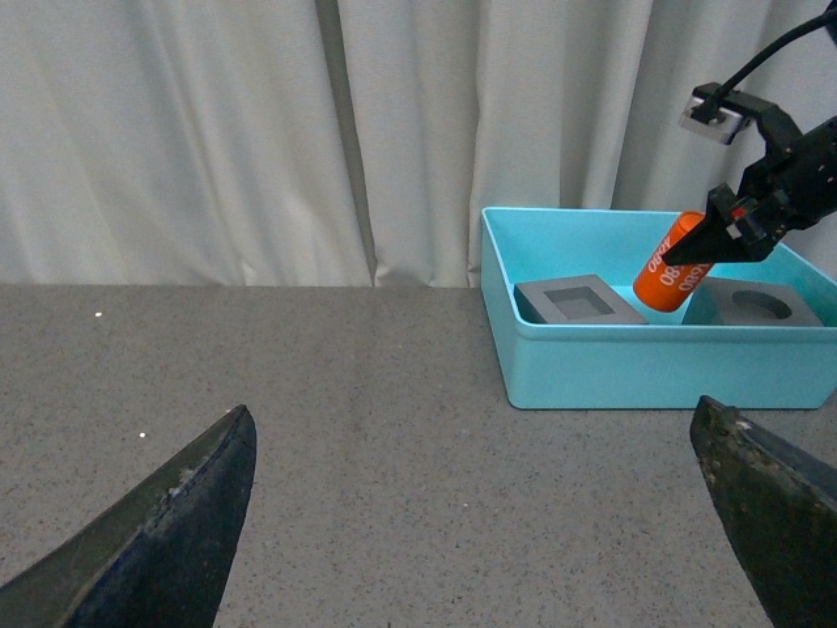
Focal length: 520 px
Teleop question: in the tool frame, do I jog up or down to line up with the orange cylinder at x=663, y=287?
Down

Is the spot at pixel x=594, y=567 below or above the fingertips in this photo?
Below

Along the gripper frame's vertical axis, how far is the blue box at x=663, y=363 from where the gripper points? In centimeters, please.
Down 18.7 centimeters

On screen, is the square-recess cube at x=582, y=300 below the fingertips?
No

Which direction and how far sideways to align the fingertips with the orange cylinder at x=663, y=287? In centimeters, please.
Right 21.9 centimeters

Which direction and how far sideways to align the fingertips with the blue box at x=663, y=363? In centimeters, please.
Right 20.1 centimeters

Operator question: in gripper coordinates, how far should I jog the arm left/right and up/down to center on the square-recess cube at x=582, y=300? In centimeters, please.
Right 15.1 centimeters; down 16.9 centimeters

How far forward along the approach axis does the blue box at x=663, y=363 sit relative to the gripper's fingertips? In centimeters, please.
Around 29.0 centimeters

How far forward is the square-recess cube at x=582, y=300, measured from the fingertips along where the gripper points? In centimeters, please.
Around 37.1 centimeters

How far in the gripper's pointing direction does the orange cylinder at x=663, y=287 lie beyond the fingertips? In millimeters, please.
Around 356 millimeters

